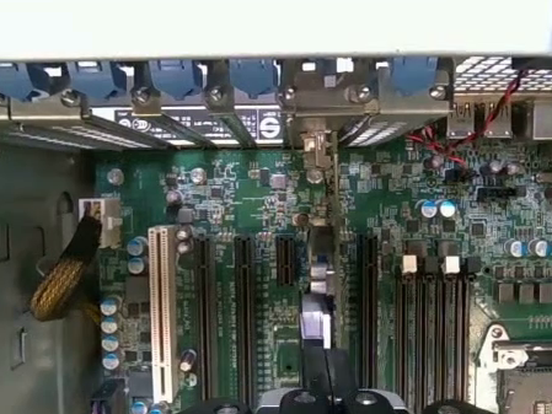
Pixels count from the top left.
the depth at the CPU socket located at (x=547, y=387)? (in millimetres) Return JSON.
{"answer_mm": 242}
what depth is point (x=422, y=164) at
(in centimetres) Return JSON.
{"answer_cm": 24.2}
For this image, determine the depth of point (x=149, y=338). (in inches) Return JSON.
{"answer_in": 9.7}
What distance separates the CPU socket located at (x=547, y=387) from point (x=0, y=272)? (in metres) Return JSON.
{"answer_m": 0.259}
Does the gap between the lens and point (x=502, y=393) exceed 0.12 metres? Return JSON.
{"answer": true}
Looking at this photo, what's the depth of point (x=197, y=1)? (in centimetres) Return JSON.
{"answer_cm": 9.1}
